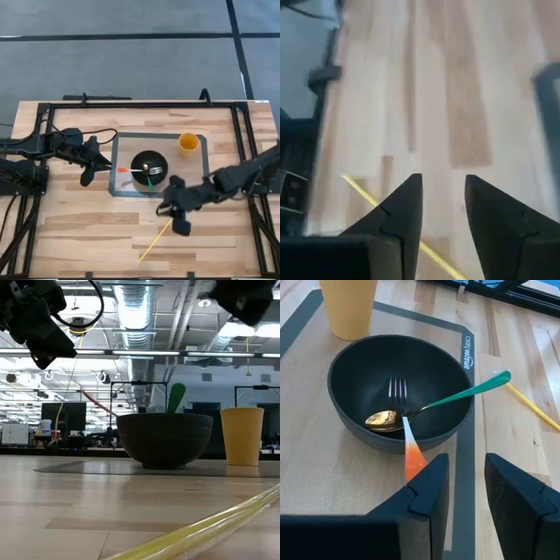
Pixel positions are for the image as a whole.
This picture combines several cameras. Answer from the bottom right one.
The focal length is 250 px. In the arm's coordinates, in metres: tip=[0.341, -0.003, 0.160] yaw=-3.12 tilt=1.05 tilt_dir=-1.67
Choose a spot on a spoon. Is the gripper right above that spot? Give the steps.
Spoon: at (464, 393)
Where the gripper would land: (419, 555)
Gap right in the image: about 0.030 m
Gap up in the image: about 0.146 m
Image right, in the arm's axes = (cos(yaw), sin(yaw)) = (cos(-3.12), sin(-3.12)) = (-1.000, -0.022)
Image up, in the arm's axes = (-sin(yaw), cos(yaw)) = (0.022, -1.000)
Move = gap right * image right + gap up * image up = 0.030 * (-1.000, -0.022) + 0.146 * (0.022, -1.000) = (-0.027, -0.147) m
Goal = tip + move = (0.341, -0.003) + (-0.027, -0.147) = (0.314, -0.150) m
Length of the move = sqrt((-0.027)^2 + (-0.147)^2) = 0.149 m
Lined up (within 0.02 m)? 0.149 >= 0.02, so no
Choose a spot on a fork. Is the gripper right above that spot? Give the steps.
Fork: at (399, 396)
Where the gripper would land: (419, 555)
Gap right in the image: about -0.041 m
Gap up in the image: about 0.175 m
Image right, in the arm's axes = (cos(yaw), sin(yaw)) = (cos(-3.12), sin(-3.12)) = (-1.000, -0.022)
Image up, in the arm's axes = (-sin(yaw), cos(yaw)) = (0.022, -1.000)
Move = gap right * image right + gap up * image up = -0.041 * (-1.000, -0.022) + 0.175 * (0.022, -1.000) = (0.045, -0.174) m
Goal = tip + move = (0.341, -0.003) + (0.045, -0.174) = (0.386, -0.177) m
Length of the move = sqrt(0.045^2 + (-0.174)^2) = 0.180 m
Lined up (within 0.02 m)? 0.180 >= 0.02, so no
